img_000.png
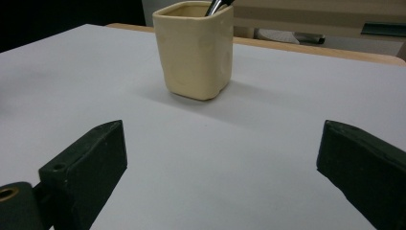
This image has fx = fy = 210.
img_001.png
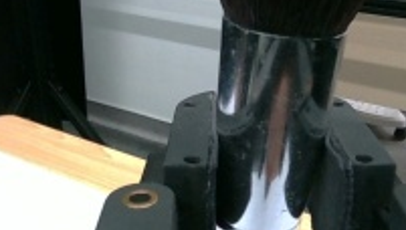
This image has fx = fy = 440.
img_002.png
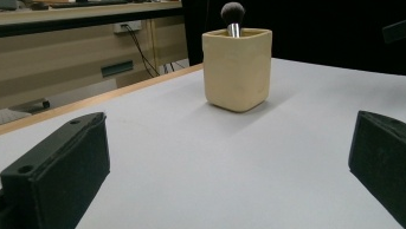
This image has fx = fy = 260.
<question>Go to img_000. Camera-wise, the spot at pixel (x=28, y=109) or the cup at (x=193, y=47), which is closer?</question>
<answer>The cup at (x=193, y=47).</answer>
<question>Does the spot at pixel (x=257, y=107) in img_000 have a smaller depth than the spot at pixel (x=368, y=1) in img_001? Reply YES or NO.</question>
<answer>YES.</answer>
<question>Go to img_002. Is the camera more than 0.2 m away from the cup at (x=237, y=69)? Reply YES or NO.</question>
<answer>YES.</answer>
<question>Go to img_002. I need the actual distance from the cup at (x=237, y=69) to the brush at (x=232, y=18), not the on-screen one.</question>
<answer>Around 0.101 m.</answer>
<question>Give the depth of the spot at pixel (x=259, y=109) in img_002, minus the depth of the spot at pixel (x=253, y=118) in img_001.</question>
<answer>0.310 m.</answer>
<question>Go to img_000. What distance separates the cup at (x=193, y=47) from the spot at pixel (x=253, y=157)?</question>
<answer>Around 0.136 m.</answer>
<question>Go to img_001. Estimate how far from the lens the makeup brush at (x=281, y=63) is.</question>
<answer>Around 0.073 m.</answer>
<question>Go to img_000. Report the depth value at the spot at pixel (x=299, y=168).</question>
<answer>Around 0.194 m.</answer>
